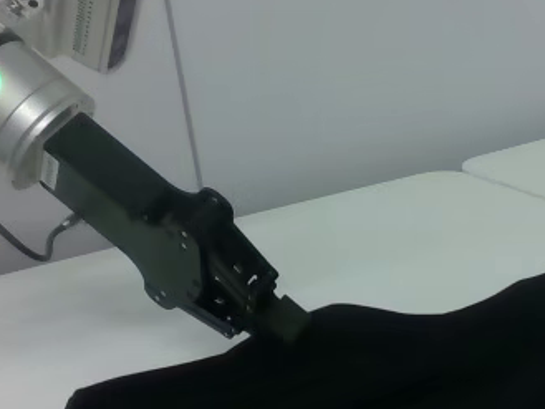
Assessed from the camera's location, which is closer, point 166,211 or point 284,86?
point 166,211

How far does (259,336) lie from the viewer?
0.514 metres

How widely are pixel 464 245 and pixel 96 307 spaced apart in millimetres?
235

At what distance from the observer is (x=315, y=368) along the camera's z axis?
48.1 centimetres

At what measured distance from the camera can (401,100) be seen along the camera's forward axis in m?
0.859

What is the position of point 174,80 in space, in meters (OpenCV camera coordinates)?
(-0.075, -0.096, 0.790)

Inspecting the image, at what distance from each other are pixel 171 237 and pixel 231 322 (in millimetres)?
59

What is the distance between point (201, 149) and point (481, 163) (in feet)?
0.756

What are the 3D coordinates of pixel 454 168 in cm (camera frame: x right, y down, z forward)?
(16.3, -3.3, 89.2)

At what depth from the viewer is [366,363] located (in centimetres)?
47.8

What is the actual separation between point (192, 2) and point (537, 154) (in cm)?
30.7

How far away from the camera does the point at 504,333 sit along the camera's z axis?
487 mm

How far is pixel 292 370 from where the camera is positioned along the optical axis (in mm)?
484

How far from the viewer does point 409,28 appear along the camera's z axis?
0.846m

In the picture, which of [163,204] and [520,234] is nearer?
[163,204]

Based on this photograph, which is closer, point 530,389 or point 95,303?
point 530,389

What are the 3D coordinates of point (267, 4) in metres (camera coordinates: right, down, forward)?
(-0.004, -0.158, 0.800)

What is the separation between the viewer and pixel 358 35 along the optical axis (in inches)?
32.75

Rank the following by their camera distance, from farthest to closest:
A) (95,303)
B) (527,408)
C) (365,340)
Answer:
(95,303)
(365,340)
(527,408)

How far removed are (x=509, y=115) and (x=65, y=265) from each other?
42.0cm

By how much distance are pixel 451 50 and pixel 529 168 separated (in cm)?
13.6

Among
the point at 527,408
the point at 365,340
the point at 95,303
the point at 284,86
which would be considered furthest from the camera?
the point at 284,86

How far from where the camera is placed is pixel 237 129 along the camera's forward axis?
2.678 feet
